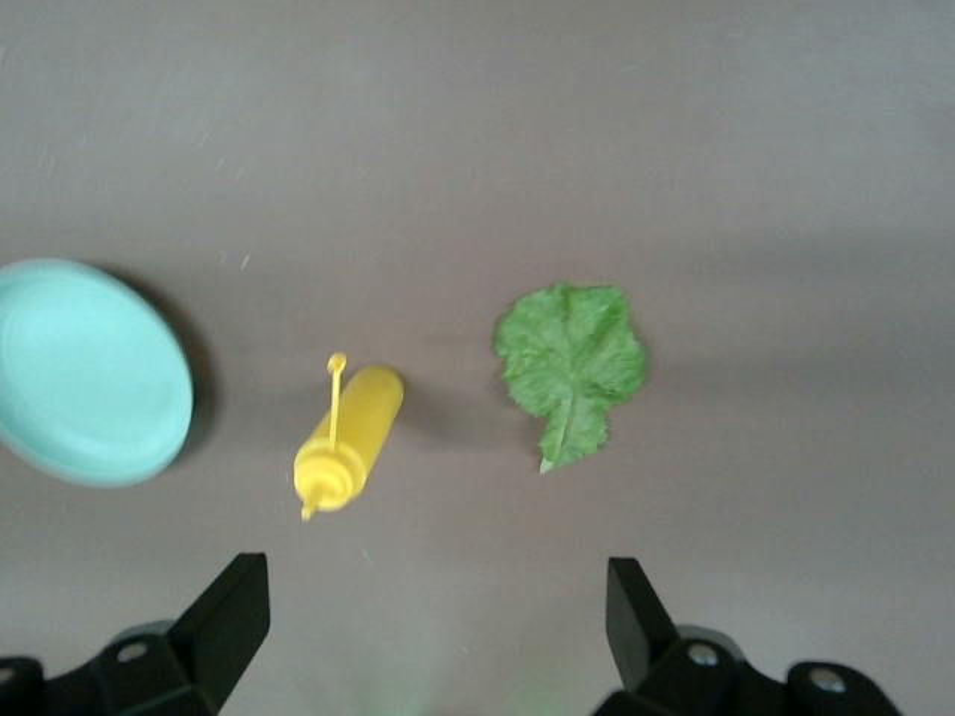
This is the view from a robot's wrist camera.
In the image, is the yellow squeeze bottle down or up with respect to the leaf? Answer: down
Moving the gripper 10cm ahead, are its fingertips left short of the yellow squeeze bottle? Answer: yep
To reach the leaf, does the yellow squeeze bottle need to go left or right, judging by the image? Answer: right
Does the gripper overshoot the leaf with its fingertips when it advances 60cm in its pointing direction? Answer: yep
